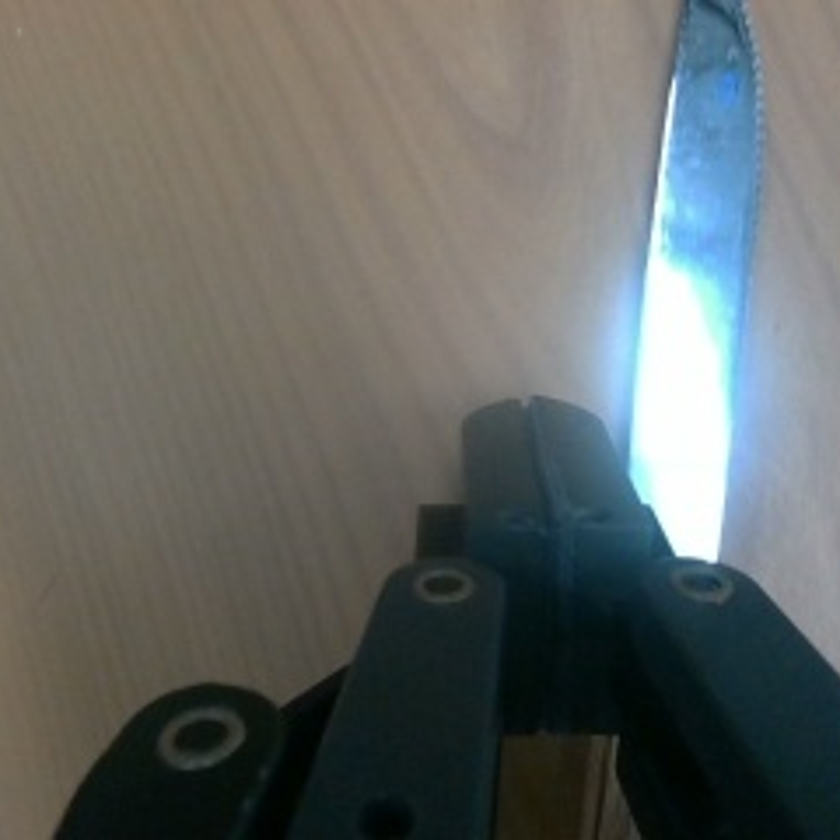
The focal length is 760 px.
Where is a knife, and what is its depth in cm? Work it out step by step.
Position in the image: (691, 306)
Edge pixels: (644, 271), (745, 282)
Span in pixels = √((745 − 644)² + (282 − 271)²) = 102 px
Real span ≈ 1.5 cm
Distance = focal length × real span / span in pixels = 760 × 1.5 / 102 = 11.2 cm
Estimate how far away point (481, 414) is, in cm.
11.2
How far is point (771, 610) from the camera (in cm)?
6.7
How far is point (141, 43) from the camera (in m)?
0.128
